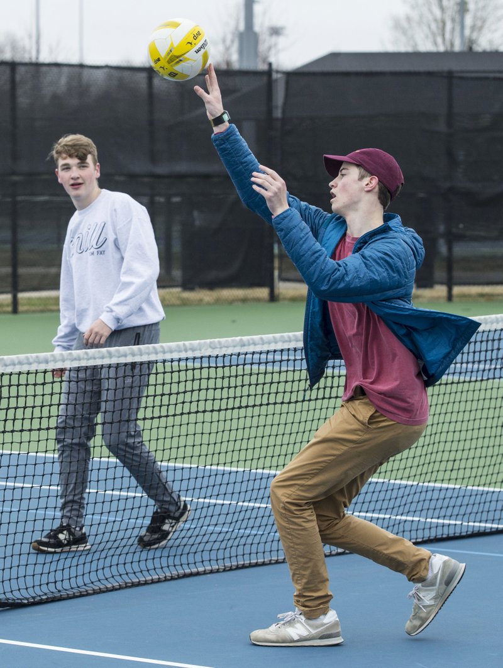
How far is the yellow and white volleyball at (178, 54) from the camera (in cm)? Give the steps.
Edges: (178, 19), (178, 81)
Physical size ≈ 27.1 cm
Apparent size = 81 - 19 = 62 px
Focal length ≈ 1960 px
Depth = focal length · physical size / apparent size = 1960 · 27.1 / 62 = 856.7 cm
